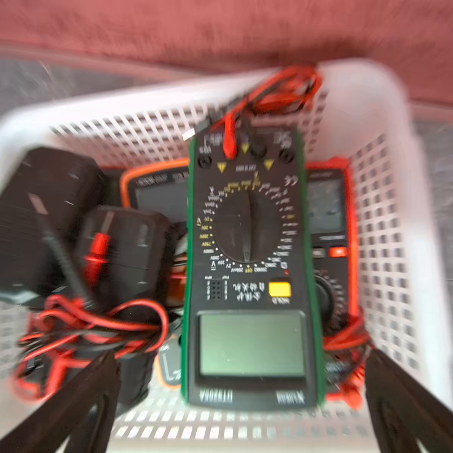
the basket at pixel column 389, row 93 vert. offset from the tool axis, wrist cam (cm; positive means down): -8
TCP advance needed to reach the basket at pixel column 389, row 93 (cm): 15
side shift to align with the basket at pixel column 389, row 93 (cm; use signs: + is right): +11
